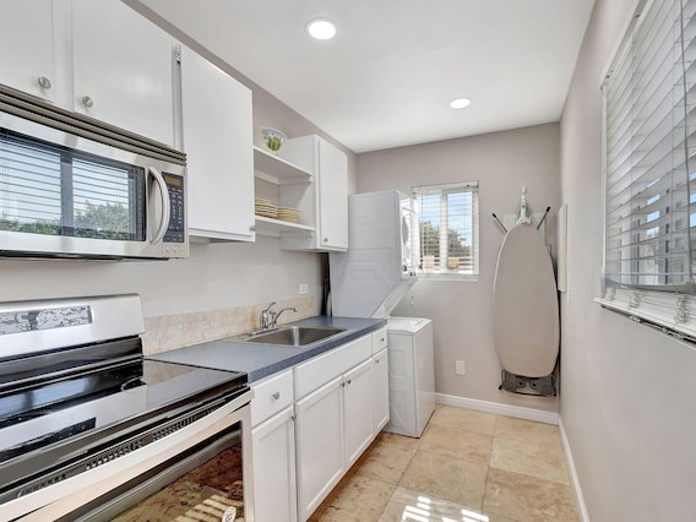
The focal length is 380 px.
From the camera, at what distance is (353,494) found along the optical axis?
7.34 feet

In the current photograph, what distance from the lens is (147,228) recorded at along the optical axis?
1333 millimetres

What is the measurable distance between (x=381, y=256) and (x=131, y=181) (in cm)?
201

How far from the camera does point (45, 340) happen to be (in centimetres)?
124

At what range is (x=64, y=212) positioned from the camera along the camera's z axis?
1118mm

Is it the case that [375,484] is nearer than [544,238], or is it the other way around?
[375,484]

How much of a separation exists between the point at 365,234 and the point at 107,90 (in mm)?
2112

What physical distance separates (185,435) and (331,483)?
1.26m

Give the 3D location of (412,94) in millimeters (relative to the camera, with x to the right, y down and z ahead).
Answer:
(442, -1151, 2649)

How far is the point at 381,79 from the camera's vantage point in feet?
7.94

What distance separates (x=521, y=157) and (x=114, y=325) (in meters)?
3.29

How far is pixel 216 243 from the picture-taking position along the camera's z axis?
2.09 m

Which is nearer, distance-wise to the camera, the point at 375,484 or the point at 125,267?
the point at 125,267

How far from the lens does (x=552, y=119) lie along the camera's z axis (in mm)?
3191

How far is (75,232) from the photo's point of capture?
3.75 feet

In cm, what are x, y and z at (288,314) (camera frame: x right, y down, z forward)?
(-44, 39, 275)

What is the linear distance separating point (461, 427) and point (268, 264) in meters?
2.07

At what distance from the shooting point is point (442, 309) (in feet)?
11.9

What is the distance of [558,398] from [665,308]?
2609mm

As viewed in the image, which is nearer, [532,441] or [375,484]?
[375,484]

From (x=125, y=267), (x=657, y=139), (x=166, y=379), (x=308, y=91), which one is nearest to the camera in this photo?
(x=657, y=139)

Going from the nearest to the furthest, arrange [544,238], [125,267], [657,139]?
[657,139]
[125,267]
[544,238]

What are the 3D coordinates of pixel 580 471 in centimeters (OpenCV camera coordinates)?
(125, 114, 210)
